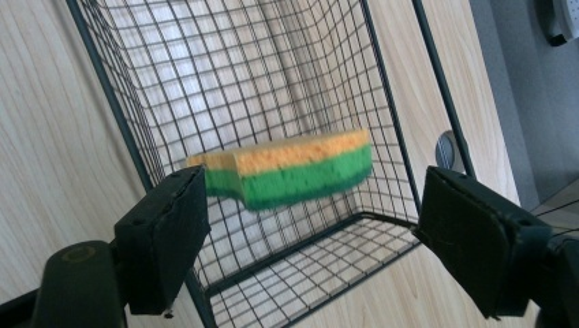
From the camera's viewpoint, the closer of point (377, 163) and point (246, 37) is point (246, 37).
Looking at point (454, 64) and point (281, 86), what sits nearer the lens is point (281, 86).
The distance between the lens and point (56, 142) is 17.8 cm.
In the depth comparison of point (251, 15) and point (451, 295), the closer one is point (251, 15).
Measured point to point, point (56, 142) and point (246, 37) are 14.3 cm apart.
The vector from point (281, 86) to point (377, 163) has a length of 10.8 cm.
